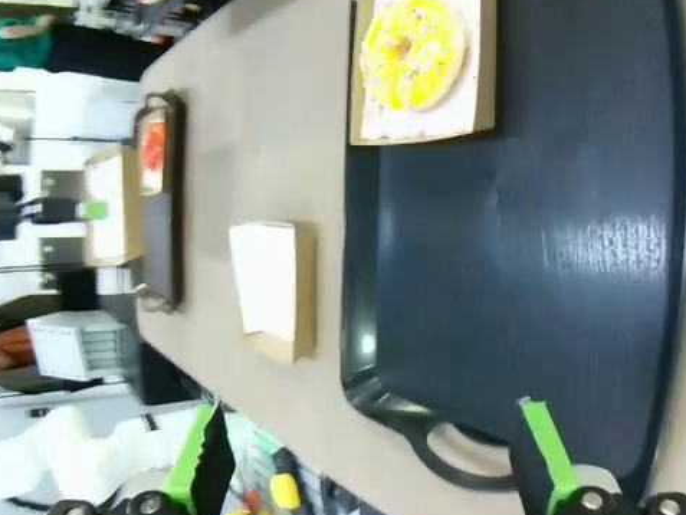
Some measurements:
**Which one is more distant from the lens: the spot at pixel (x=302, y=353) or the spot at pixel (x=216, y=304)? Format: JSON**
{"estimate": "spot at pixel (x=216, y=304)"}

**For this image, is the camera closer to the spot at pixel (x=28, y=91) or not, when compared with the spot at pixel (x=38, y=38)? Format: JSON**
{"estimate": false}

**depth from camera for the spot at pixel (x=557, y=272)
[cm] Format: JSON**
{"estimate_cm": 31.2}

**Find the distance between the spot at pixel (x=525, y=429) and the camera. [cm] Format: JSON**
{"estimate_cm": 12.4}

**Tell me the distance from the viewpoint to the spot at pixel (x=252, y=259). [cm] Format: JSON**
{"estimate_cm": 60.3}

